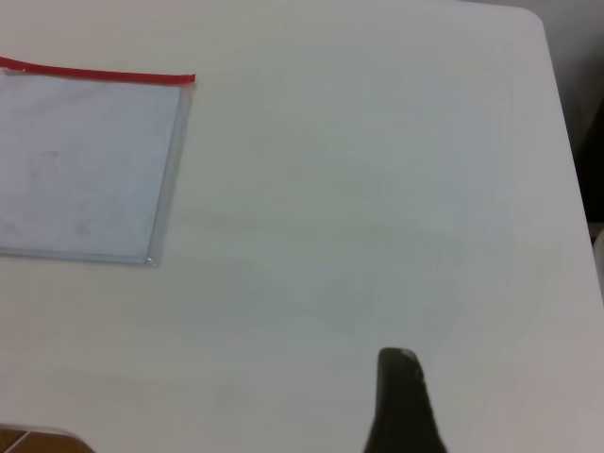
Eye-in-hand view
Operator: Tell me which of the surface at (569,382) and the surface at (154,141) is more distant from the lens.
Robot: The surface at (154,141)
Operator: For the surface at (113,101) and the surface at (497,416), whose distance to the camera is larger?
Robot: The surface at (113,101)
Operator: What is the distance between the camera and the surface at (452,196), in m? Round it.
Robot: 0.57m
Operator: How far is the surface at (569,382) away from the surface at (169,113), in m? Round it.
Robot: 0.46m
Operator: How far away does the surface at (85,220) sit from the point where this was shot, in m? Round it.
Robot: 0.54m
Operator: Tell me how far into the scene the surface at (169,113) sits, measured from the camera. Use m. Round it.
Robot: 0.61m
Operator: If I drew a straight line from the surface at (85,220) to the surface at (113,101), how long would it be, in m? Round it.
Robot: 0.15m
